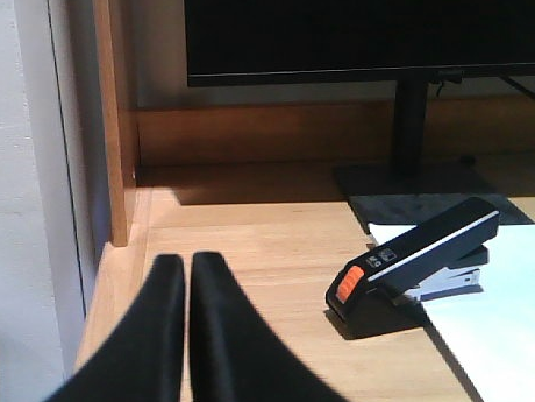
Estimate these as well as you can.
If this photo were rotated 180 degrees, would the paper at (508, 331) end up left of centre?
Yes.
Using clock directions with 12 straight ahead, is the stapler at (377, 295) nearer 9 o'clock or 3 o'clock for someone in front of the camera facing it?
9 o'clock.
